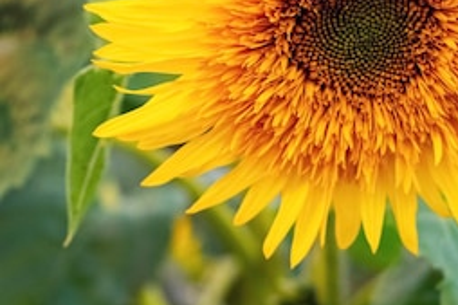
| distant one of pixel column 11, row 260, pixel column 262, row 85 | Pixel column 11, row 260 |
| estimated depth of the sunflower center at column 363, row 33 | 534 millimetres |
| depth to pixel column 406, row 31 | 537 millimetres |
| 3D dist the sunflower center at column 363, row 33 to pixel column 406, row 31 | 11 millimetres |
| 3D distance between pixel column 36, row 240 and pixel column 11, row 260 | 11 millimetres |
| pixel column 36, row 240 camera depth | 719 millimetres |
